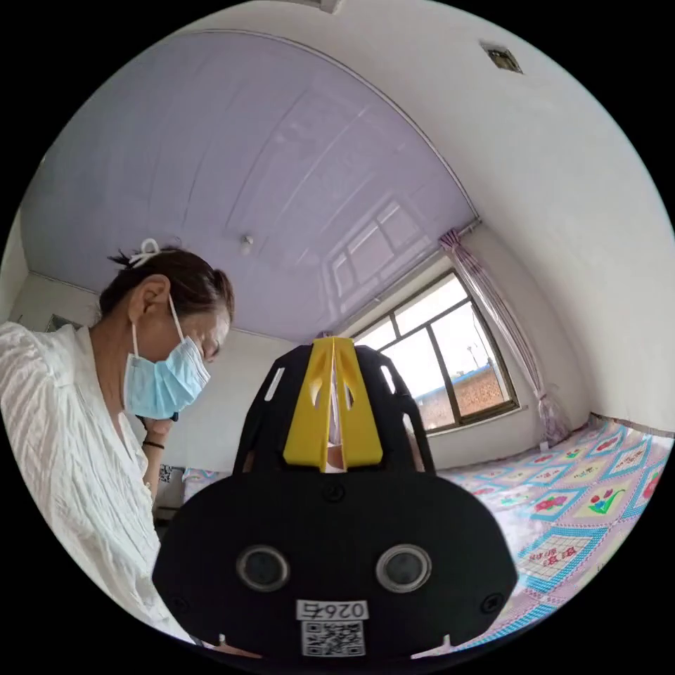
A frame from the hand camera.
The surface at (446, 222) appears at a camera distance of two hundred centimetres.
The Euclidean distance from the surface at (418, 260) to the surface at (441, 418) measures two hundred nine centimetres.
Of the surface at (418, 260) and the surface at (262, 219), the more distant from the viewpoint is the surface at (418, 260).
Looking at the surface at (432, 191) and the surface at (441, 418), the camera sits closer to the surface at (432, 191).
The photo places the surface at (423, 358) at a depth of two hundred fifty-one centimetres.
